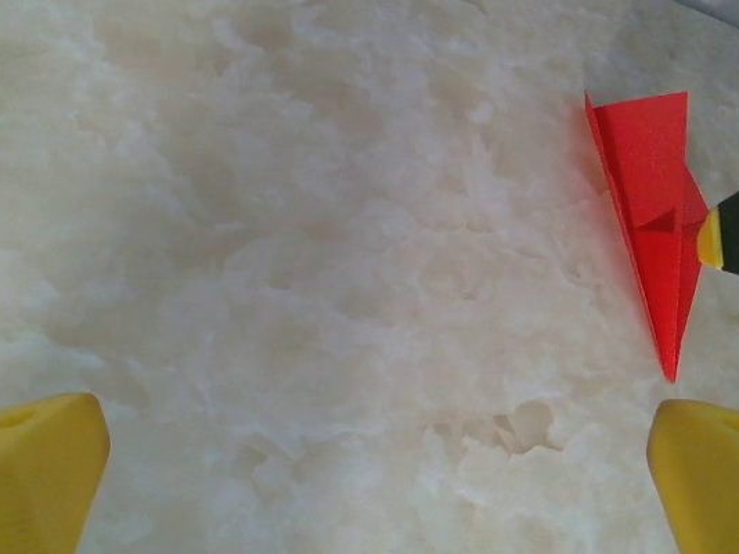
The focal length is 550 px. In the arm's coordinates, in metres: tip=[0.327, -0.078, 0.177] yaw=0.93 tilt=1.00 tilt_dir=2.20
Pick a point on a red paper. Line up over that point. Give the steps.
Red paper: pixel (641, 132)
Going straight down, the gripper lands at: (210, 471)
Offset right in the picture ≈ 0.263 m
Offset up in the picture ≈ 0.226 m
Picture right, in the arm's axes = (cos(yaw), sin(yaw)) = (cos(0.93), sin(0.93)) = (0.598, 0.802)
Picture up, in the arm's axes = (-sin(yaw), cos(yaw)) = (-0.802, 0.598)
Move = offset right × picture right + offset up × picture up = 0.263 × (0.598, 0.802) + 0.226 × (-0.802, 0.598) = (-0.024, 0.346) m
Target = tip + move = (0.327, -0.078) + (-0.024, 0.346) = (0.303, 0.268) m
Distance to move = √((-0.024)² + 0.346²) = 0.347 m
Lined up before the move (within 0.02 m)? 0.347 ≥ 0.02, so no
